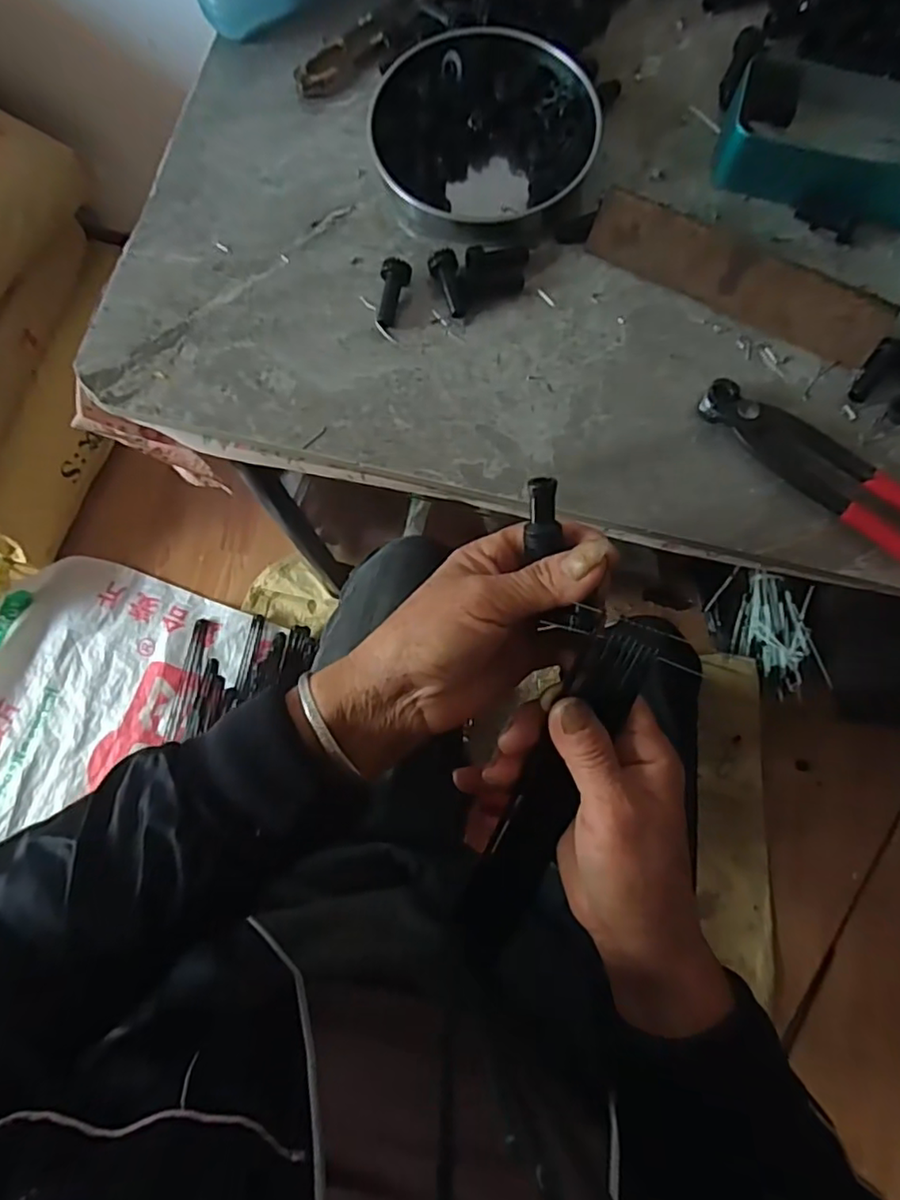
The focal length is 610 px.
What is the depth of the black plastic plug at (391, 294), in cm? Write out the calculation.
Edges: (399, 258), (384, 330)
Physical span ≈ 4.5 cm
Span in the image = sqrt((399 - 384)^2 + (330 - 258)^2) = 74 px
Distance = focal length * physical span / span in the image = 610 * 4.5 / 74 = 37.1 cm
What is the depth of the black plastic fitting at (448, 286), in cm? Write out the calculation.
Edges: (438, 249), (460, 319)
Physical span ≈ 4.4 cm
Span in the image = sqrt((460 - 438)^2 + (319 - 249)^2) = 73 px
Distance = focal length * physical span / span in the image = 610 * 4.4 / 73 = 36.8 cm
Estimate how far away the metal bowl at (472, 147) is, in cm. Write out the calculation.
Edges: (368, 134), (603, 134)
Physical span ≈ 14.6 cm
Span in the image = 603 - 368 = 235 px
Distance = focal length * physical span / span in the image = 610 * 14.6 / 235 = 37.9 cm
